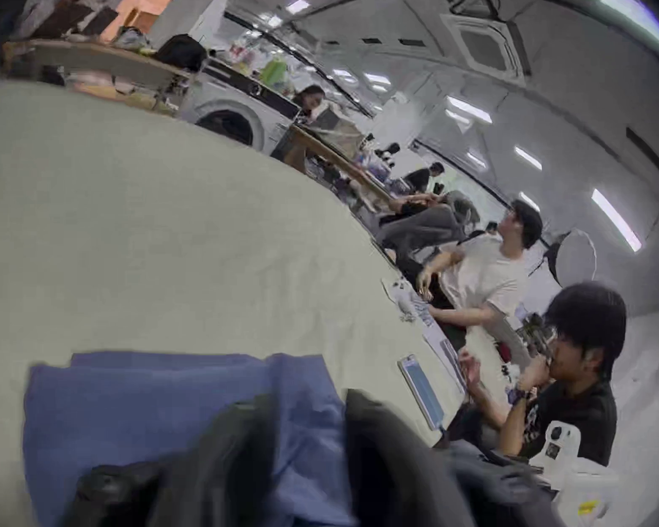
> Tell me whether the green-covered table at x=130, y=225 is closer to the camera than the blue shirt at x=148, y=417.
no
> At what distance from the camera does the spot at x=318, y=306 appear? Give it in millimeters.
Approximately 381 mm.
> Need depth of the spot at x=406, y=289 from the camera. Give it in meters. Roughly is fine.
0.70 m.
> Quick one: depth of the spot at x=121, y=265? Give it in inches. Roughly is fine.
Roughly 7 in from the viewpoint.
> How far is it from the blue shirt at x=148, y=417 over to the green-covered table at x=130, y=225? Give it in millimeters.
Close to 222 mm.
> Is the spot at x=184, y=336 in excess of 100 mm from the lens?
yes
